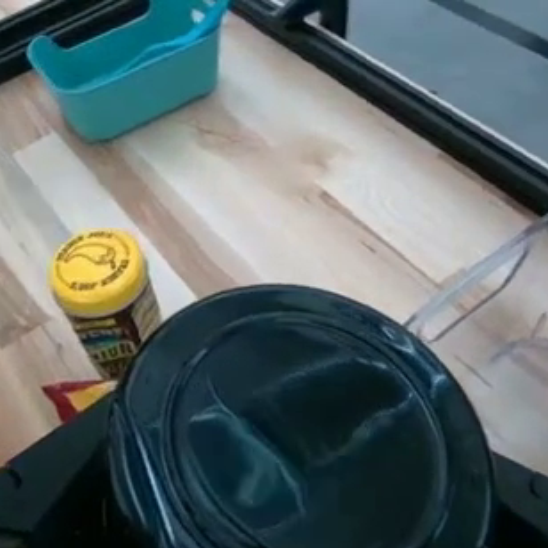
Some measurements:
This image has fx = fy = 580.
Comparing the round yellow lid @ [98, 269] with the black lid @ [299, 456], the nearer to the camera is the black lid.
A grasp on the round yellow lid @ [98, 269] requires a jaw opening of about 4.8 centimetres.
